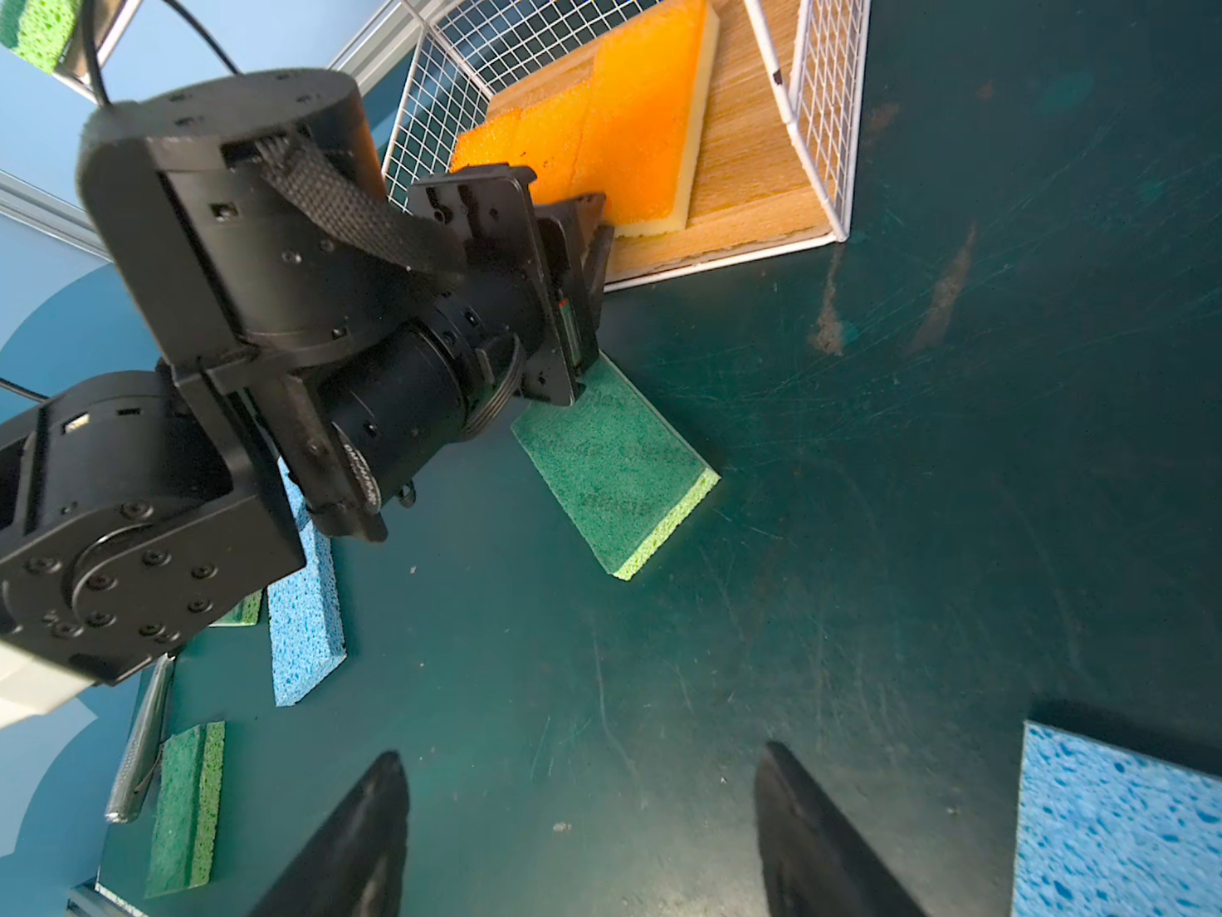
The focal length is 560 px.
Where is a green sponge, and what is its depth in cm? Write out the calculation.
Position in the image: (628, 475)
Edges: (563, 507), (661, 416)
Size in the image = √((661 - 563)² + (507 - 416)²) = 134 px
True size ≈ 7.0 cm
Depth = focal length × true size / size in the image = 560 × 7.0 / 134 = 29.3 cm
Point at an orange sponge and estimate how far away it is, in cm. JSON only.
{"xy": [611, 136], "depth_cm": 34.0}
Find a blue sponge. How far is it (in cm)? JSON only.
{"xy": [301, 600], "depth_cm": 46.0}
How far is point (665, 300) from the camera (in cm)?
32.6
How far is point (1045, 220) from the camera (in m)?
0.22
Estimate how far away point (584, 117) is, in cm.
36.1
